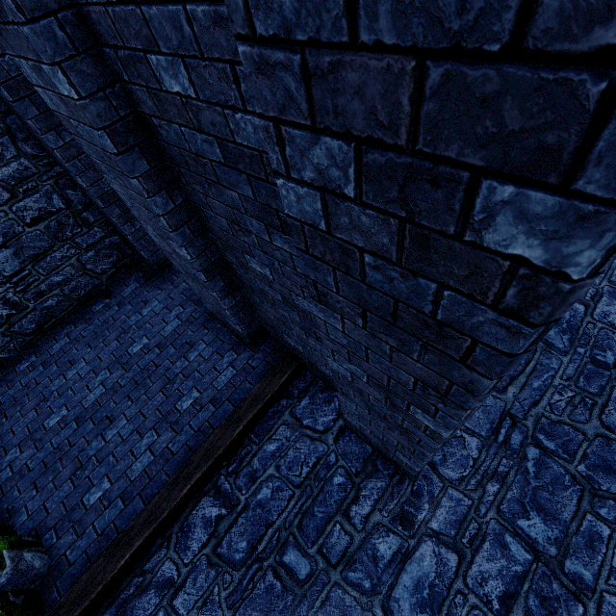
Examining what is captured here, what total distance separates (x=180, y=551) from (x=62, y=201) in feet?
17.5

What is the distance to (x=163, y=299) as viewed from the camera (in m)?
5.67

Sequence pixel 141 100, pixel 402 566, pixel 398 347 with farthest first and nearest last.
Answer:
pixel 402 566 > pixel 141 100 > pixel 398 347

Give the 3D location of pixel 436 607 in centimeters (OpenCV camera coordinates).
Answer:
(127, 296, 304)

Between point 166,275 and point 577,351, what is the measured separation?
6.80 metres

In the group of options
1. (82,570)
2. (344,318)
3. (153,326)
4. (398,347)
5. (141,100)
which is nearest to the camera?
(398,347)

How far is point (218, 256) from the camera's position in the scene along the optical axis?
341 centimetres

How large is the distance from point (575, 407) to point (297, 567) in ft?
12.5

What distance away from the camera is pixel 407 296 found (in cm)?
109

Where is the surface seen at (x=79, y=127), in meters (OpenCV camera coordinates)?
(-1.78, -1.41, 2.40)

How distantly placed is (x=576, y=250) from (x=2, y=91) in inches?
216

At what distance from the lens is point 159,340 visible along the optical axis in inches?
203

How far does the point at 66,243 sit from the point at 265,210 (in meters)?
5.04

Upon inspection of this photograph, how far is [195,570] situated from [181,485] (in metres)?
0.92

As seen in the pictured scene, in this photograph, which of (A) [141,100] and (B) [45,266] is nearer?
(A) [141,100]

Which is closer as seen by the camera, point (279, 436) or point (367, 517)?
point (367, 517)

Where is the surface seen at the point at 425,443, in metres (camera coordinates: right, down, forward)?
(0.84, 0.97, 2.20)

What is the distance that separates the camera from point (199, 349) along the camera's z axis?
4.90 metres

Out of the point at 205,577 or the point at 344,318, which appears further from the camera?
the point at 205,577

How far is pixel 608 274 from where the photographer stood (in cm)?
472

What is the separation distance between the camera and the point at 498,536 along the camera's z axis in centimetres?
326

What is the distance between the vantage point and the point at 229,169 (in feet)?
6.31

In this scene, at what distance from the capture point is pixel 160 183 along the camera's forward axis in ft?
8.48
